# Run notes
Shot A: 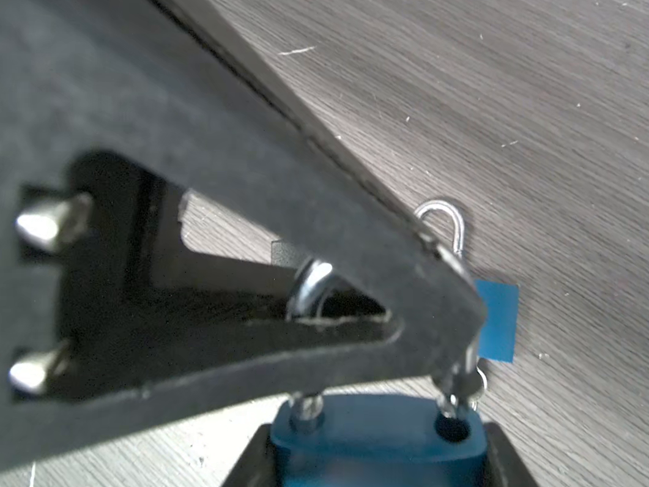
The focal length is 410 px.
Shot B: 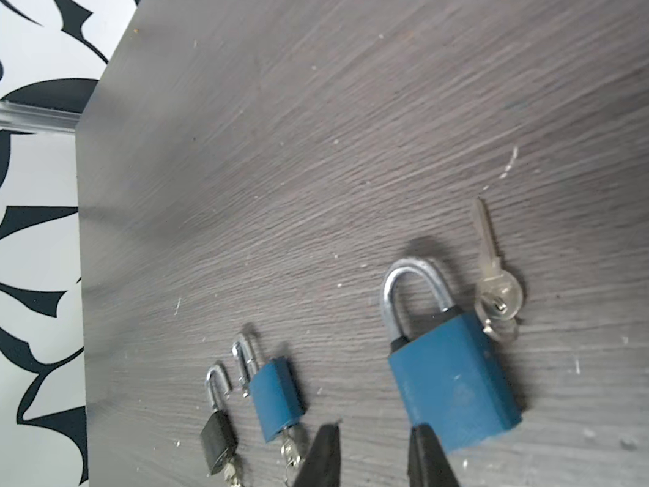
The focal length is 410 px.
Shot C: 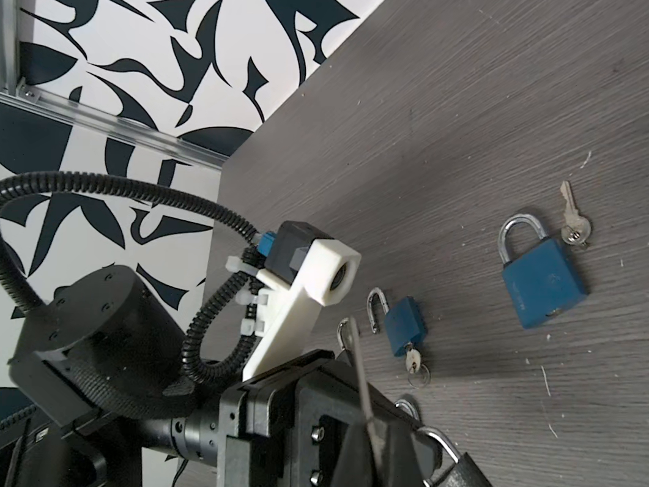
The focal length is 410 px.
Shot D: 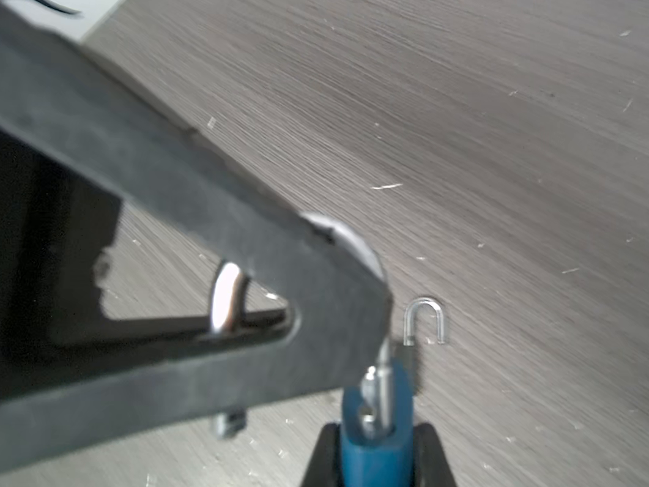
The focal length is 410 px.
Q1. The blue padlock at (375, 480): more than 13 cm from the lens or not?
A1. no

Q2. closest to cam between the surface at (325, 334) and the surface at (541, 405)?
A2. the surface at (325, 334)

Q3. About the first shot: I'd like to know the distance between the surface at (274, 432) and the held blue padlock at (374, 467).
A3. 2.2 cm

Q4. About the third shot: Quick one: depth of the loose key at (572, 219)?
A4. 25.0 cm

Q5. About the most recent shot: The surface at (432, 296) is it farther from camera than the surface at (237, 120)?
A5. no

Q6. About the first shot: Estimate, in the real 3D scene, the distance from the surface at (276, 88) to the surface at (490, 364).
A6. 18.9 cm

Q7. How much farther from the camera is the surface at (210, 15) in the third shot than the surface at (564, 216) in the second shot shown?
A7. 50.6 cm

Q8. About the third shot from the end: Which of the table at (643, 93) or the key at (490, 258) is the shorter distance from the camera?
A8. the table

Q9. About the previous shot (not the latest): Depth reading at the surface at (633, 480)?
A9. 20.3 cm

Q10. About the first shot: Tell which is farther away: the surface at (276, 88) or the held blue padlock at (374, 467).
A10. the held blue padlock at (374, 467)

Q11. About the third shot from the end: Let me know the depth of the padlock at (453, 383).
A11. 14.9 cm

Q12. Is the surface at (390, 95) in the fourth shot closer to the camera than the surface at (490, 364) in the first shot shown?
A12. no

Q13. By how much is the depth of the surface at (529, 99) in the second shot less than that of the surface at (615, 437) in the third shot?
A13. 7.7 cm

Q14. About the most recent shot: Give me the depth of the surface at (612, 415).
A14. 22.1 cm

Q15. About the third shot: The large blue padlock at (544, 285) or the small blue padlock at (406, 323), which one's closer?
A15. the large blue padlock

